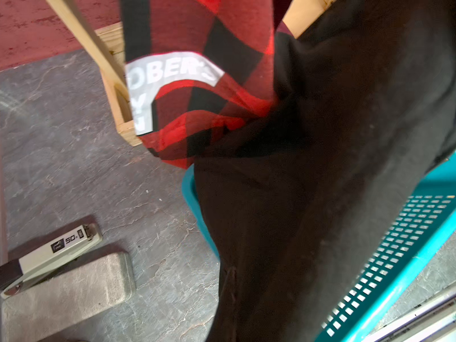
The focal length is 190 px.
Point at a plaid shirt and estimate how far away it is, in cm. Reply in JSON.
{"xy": [205, 97], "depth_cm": 19.5}
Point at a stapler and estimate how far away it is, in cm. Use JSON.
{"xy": [53, 249], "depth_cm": 28.0}
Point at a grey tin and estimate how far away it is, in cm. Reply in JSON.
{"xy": [71, 284], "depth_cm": 27.4}
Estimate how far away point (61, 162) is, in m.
0.362
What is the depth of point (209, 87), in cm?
18.1
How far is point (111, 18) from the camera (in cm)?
43.8
